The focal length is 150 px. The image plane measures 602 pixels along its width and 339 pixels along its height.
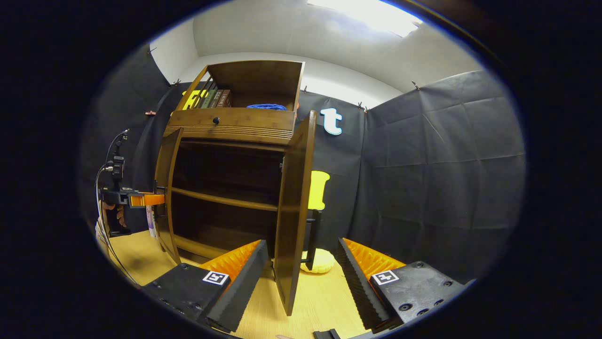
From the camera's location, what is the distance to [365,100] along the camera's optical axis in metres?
1.538

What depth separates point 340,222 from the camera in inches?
46.74

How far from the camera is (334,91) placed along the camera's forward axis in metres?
1.460

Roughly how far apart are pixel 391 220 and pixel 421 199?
268mm

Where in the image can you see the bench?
(320, 301)

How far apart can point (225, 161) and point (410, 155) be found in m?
1.194

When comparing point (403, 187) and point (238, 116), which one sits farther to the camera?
point (403, 187)

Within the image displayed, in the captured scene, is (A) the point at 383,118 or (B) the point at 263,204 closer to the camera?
(B) the point at 263,204

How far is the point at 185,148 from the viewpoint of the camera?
0.597 m

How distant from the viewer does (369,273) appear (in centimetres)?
7.7

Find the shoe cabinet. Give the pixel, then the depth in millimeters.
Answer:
(235, 127), 491 millimeters

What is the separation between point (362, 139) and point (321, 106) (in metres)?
0.515

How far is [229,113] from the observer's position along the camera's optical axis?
49.9cm

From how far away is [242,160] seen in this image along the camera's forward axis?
2.879 ft

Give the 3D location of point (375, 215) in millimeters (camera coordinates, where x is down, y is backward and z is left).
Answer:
(356, -977, -544)

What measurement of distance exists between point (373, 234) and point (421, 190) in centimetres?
51.6

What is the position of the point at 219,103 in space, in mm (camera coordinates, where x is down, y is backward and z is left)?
(-493, -745, 517)

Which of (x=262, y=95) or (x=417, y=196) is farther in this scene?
(x=262, y=95)

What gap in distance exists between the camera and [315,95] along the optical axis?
1.295 meters
